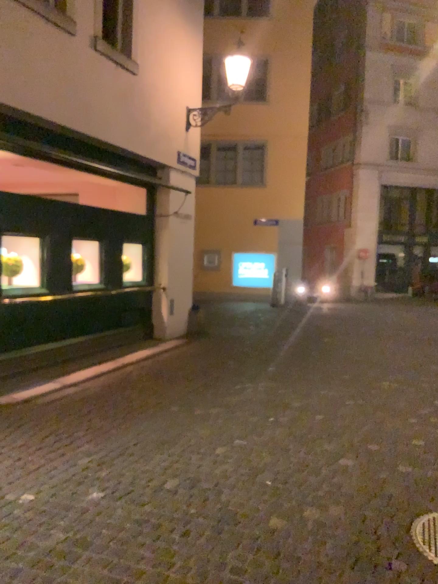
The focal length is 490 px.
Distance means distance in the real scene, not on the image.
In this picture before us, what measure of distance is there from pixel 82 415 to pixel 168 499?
1916mm

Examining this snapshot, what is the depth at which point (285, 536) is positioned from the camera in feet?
8.82

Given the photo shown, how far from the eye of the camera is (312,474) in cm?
344

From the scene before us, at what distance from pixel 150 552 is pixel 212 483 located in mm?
817

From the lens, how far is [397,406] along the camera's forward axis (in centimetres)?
493

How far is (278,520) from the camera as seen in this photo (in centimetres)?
284

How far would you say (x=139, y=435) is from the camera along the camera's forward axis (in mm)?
4195

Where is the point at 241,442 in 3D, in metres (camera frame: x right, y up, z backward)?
(0.19, -1.28, -4.02)

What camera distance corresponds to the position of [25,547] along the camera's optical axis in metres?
2.59

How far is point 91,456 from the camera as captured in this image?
12.3 ft

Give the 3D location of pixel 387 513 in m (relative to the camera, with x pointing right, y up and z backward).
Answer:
(1.02, -1.37, -2.97)

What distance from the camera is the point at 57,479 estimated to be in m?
3.37

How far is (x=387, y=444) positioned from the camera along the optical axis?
4.00 metres

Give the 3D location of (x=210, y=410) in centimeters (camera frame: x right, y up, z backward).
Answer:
(-8, -124, -487)
